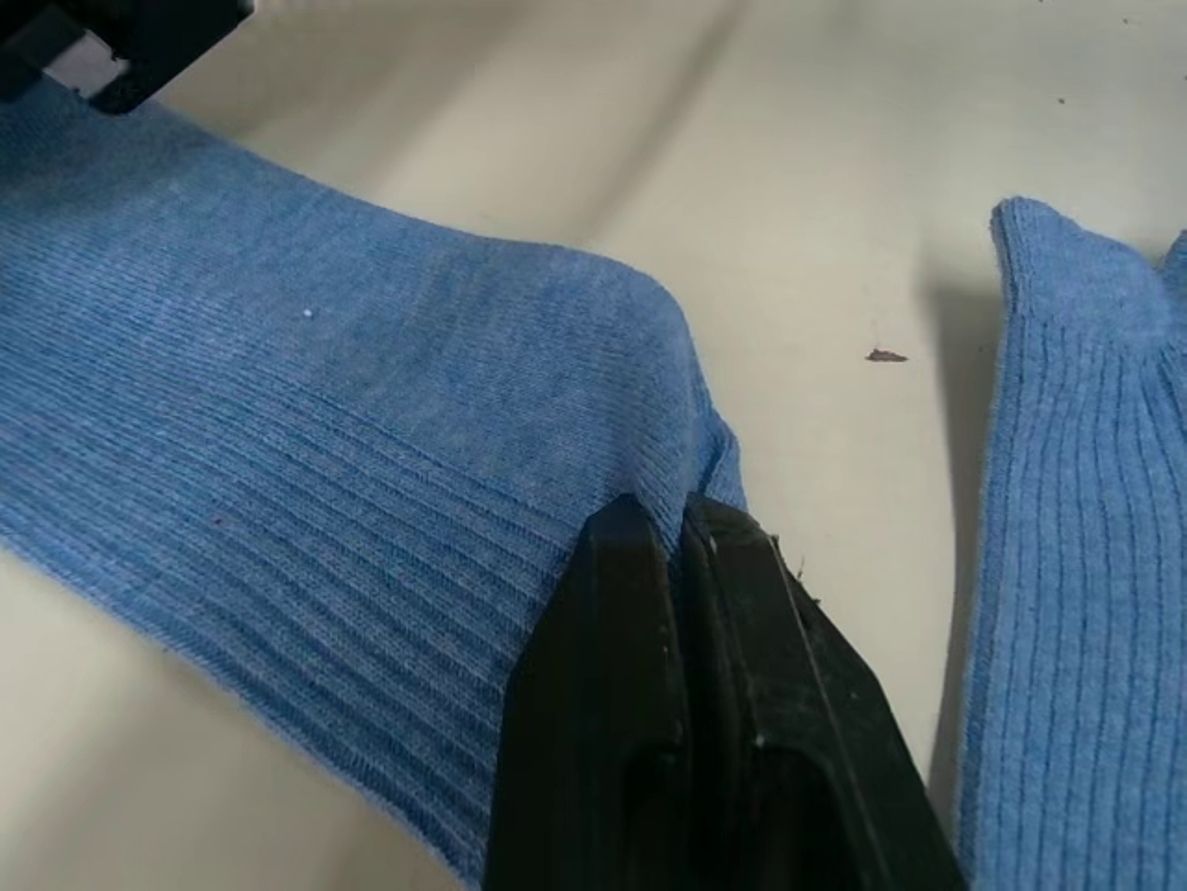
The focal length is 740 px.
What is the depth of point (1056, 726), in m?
0.083
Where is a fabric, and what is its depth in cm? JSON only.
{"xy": [319, 427], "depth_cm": 10.7}
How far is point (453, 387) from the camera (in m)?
0.112
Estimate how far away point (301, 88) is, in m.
0.164
